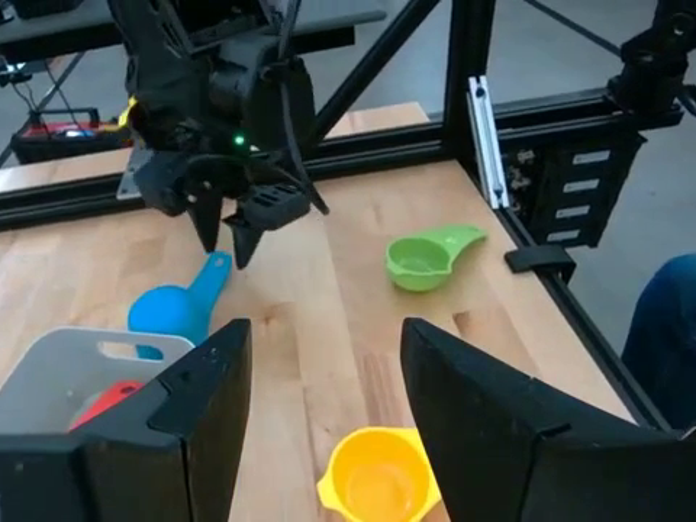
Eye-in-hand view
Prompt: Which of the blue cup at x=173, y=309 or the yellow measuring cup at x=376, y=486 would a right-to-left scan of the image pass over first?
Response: the yellow measuring cup

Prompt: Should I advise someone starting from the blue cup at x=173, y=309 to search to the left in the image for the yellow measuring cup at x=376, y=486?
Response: no

